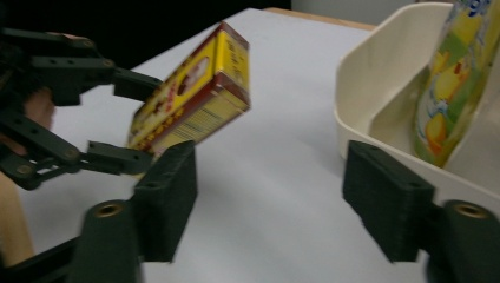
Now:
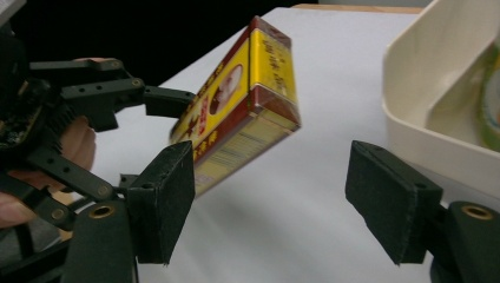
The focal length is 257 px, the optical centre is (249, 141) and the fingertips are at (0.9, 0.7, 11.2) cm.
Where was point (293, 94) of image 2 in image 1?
[246, 83]
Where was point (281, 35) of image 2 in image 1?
[242, 39]
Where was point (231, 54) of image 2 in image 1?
[200, 48]
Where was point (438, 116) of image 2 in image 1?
[379, 126]
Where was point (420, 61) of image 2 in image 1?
[369, 75]
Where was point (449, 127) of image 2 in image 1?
[389, 137]
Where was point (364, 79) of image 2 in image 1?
[322, 86]
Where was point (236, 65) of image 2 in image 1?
[203, 57]
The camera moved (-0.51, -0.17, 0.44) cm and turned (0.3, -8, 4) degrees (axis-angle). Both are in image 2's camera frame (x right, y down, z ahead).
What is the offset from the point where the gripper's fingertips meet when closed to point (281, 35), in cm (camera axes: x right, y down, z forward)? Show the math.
In image 1: (242, 39)
Lens distortion: small
Corrected for the turn = (242, 39) rotated by (-0.3, 8, -4) degrees = (271, 40)
Parallax in x = 271 - 281 = -10 px
Pixels from centre = 271 - 249 = 22 px
Depth = (focal length * move right - pixels from centre * move ahead) / parallax = (257 * (-0.51) - 22 * 0.44) / (-10) = (-131.07 - 9.68) / (-10) = -140.75 / (-10) = 14.1 cm
Right of the camera = (x - centre x) * depth / focal length = (281 - 249) * 14.1 / 257 = 1.8 cm
Down from the camera = (y - centre y) * depth / focal length = (35 - 141) * 14.1 / 257 = -5.8 cm
From the fingertips = (right, down, depth) - fingertips = (1.8, -5.8, 14.1) - (0.9, 0.7, 11.2) = (0.9, -6.5, 2.9) cm
Between the fingers? no
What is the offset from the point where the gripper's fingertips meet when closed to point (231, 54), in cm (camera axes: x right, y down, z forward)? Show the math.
In image 1: (200, 48)
Lens distortion: small
Corrected for the turn = (200, 48) rotated by (-0.3, 8, -4) degrees = (230, 54)
Parallax in x = 230 - 231 = -1 px, too small to triangulate
Depth: about 13.8 cm
Right of the camera = (x - centre x) * depth / focal length = (231 - 249) * 13.8 / 257 = -1.0 cm
Down from the camera = (y - centre y) * depth / focal length = (54 - 141) * 13.8 / 257 = -4.7 cm
From the fingertips = (right, down, depth) - fingertips = (-1.0, -4.7, 13.8) - (0.9, 0.7, 11.2) = (-1.9, -5.4, 2.6) cm
Between the fingers? no
